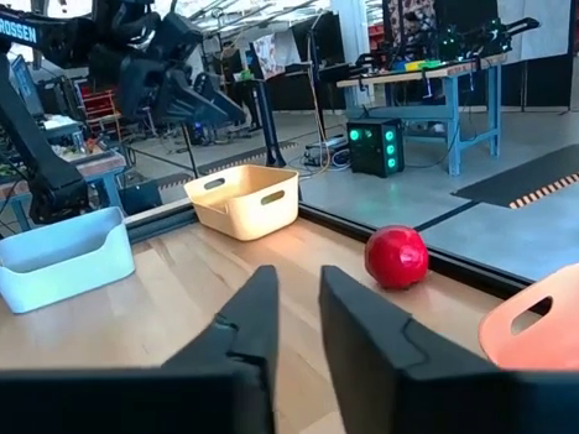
From the look of it, point (510, 233) is 7.9 feet from the camera.
From the look of it, point (291, 152) is 16.1 feet from the camera.
distance from point (510, 71) to point (510, 233) is roughly 12.0 feet
In this image, point (459, 174) is behind point (11, 38) by roughly 9.6 feet.
The camera depth at point (551, 50) is 15.3 feet.
In the real scene, point (222, 151) and point (459, 174) are separated by 8.7 feet, point to point.
The camera sees point (510, 71) at a depth of 16.9 feet.
